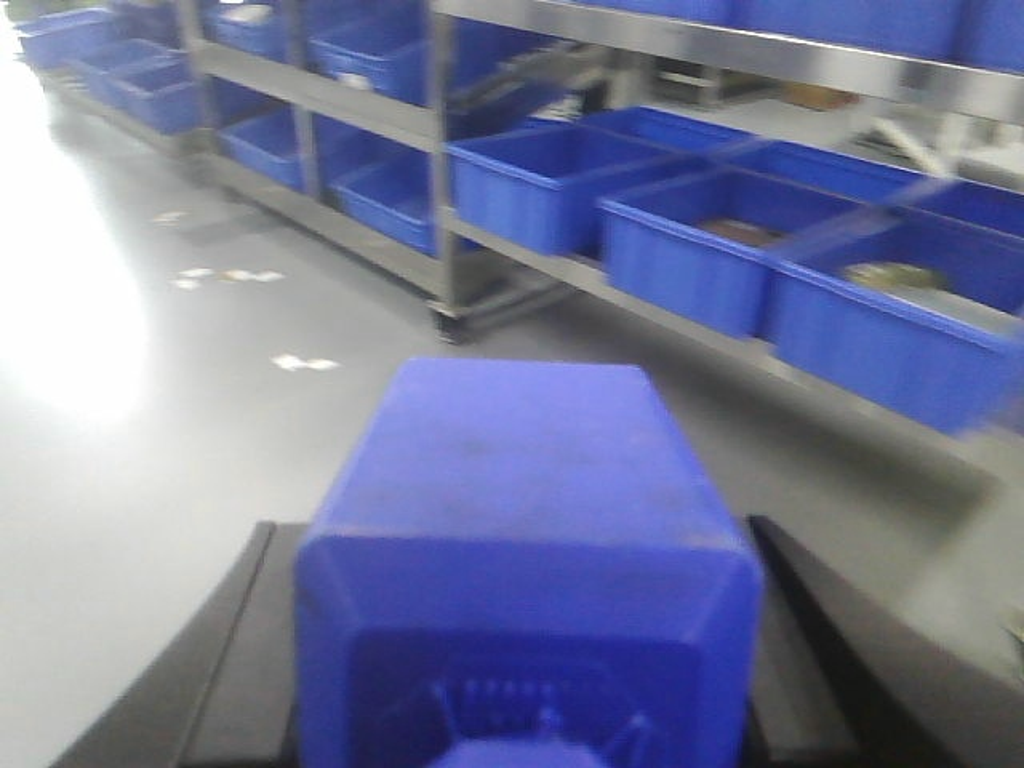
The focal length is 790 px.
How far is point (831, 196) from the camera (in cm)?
157.5
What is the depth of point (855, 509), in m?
1.581
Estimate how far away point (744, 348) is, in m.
1.413
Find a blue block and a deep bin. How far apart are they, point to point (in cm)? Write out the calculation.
Blue block: pixel (528, 568), depth ≈ 7.8 cm
Deep bin: pixel (701, 276), depth ≈ 141.9 cm
Difference in the image plane ≈ 37.7 cm
Depth difference = 141.9 − 7.8 = 134.1 cm
Distance = √(difference in the image plane² + depth difference²) = √(37.7² + 134.1²) = 139.3 cm
